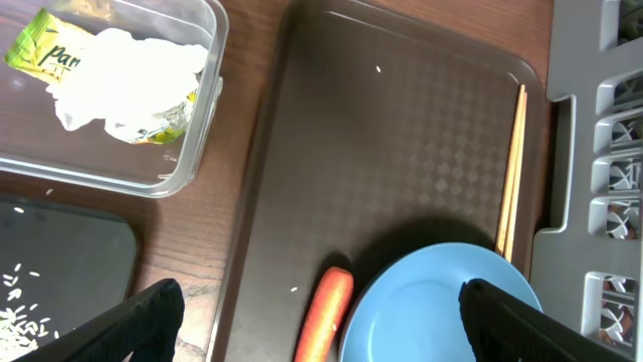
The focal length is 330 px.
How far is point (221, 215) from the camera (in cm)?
28.6
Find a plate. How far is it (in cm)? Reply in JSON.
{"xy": [405, 327], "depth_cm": 31.2}
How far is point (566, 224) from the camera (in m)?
0.327
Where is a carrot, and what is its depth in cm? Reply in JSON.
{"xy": [334, 293], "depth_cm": 27.4}
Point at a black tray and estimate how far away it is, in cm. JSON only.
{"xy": [376, 180], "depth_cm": 32.0}
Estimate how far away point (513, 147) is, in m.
0.356
